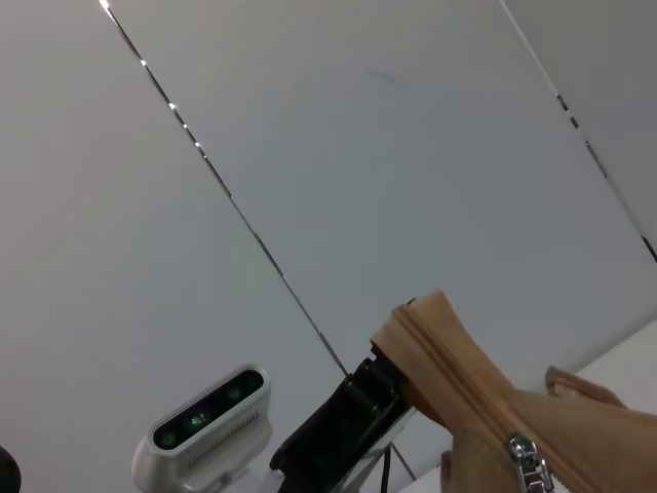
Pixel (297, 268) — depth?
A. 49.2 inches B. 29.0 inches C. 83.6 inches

B.

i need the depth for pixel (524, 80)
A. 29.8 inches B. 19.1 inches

A.

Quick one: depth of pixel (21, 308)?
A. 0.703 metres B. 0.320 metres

A.

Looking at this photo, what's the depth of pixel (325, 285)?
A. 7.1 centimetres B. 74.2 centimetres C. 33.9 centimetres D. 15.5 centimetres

B.

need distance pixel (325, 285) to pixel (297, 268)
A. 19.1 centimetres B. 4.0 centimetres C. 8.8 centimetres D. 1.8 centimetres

B.

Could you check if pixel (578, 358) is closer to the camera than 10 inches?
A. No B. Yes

A.

